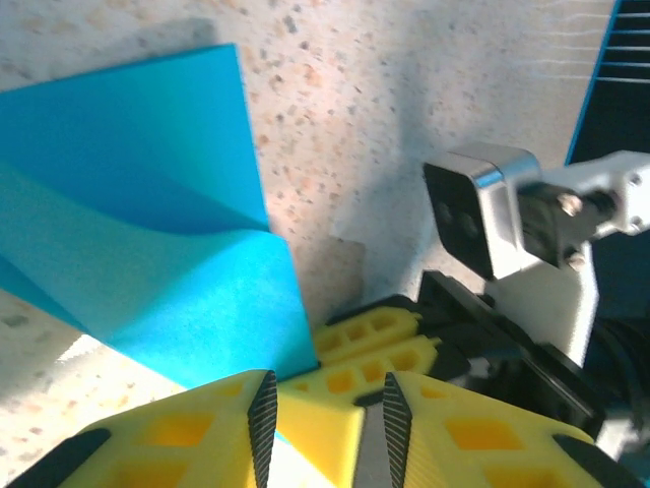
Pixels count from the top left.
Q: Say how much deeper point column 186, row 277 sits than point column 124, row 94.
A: 2.5 cm.
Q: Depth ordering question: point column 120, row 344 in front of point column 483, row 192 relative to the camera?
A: Yes.
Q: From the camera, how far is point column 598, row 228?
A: 11.6 cm.
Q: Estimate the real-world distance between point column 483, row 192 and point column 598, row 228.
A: 3.5 cm.
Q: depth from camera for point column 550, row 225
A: 11.4 cm.
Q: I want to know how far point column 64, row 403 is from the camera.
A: 9.4 cm.
